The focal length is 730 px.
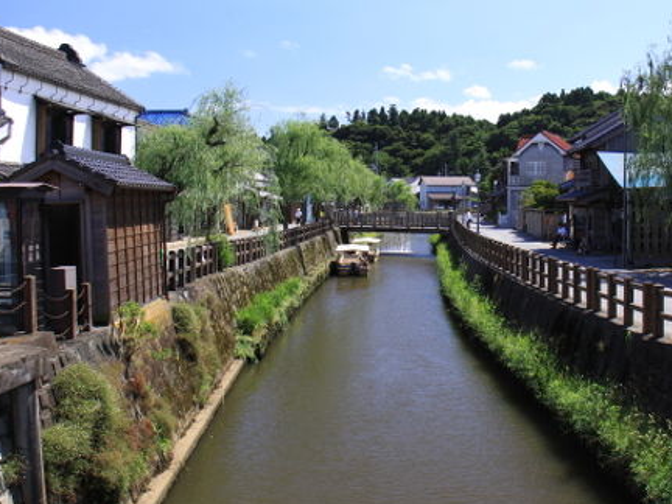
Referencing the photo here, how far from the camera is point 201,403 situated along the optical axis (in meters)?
14.7

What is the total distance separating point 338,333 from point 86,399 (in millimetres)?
15433

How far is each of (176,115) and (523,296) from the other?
2789 cm

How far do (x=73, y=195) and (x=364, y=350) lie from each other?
11.6 meters

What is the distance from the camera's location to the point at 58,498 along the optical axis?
8.66 metres

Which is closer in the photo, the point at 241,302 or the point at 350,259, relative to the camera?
the point at 241,302

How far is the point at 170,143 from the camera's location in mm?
22444

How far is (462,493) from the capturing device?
11.2 m

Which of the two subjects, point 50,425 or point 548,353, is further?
point 548,353

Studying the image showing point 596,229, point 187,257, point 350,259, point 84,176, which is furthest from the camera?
point 350,259

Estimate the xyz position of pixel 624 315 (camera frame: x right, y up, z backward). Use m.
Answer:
(5.16, -1.13, -12.85)

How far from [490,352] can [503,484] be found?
327 inches

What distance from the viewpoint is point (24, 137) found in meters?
19.8

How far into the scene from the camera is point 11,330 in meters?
10.4

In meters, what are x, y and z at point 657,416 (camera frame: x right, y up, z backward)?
(4.76, -2.43, -10.65)

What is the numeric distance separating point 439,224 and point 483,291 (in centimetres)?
2791

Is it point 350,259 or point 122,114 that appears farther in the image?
point 350,259

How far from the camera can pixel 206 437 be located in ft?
45.4

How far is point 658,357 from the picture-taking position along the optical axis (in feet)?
36.5

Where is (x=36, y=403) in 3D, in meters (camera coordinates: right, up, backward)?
(-3.30, -1.67, -8.39)

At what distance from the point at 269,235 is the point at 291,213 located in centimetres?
2426

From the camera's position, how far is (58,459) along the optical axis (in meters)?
8.76

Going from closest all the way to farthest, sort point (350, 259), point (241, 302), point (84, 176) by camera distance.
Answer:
point (84, 176) → point (241, 302) → point (350, 259)
